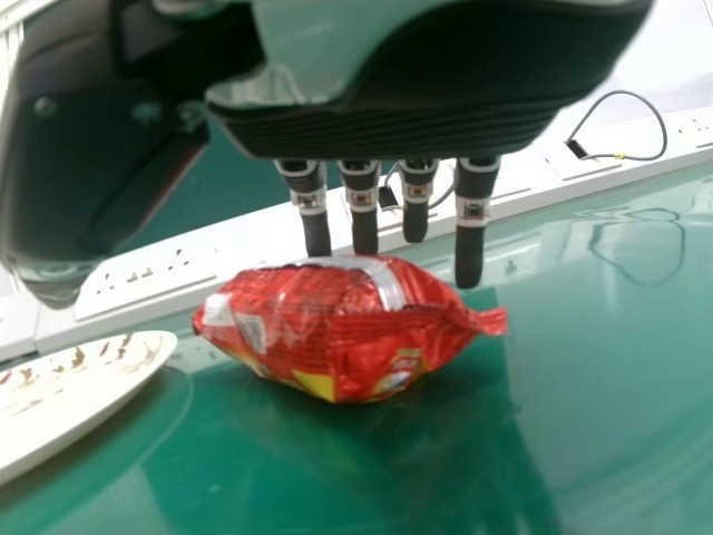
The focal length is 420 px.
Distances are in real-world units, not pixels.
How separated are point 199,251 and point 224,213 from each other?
0.280ft

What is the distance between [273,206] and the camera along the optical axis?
1.971ft

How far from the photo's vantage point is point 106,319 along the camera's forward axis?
0.48 meters

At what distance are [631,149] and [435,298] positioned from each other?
0.54m

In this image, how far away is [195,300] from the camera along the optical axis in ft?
1.63

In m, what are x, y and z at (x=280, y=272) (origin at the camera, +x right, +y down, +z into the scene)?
(-0.039, 0.002, 0.163)

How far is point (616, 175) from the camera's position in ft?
1.61

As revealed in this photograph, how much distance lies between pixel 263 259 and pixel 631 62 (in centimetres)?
65.7

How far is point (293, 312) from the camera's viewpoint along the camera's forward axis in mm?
139

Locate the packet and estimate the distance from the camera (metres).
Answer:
(347, 323), 0.120 metres

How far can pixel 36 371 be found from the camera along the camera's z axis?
0.30 metres

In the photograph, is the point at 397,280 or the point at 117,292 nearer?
the point at 397,280

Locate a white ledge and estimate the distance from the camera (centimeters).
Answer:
(224, 239), 55.1 centimeters

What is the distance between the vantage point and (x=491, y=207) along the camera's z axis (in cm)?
48.9

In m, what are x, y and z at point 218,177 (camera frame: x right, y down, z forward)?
(-0.235, -0.132, 0.581)

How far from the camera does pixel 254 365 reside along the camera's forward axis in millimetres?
167

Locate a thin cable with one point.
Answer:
(664, 134)

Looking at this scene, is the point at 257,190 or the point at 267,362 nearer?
the point at 267,362

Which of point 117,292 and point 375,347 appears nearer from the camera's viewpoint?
point 375,347

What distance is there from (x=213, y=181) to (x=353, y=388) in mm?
543
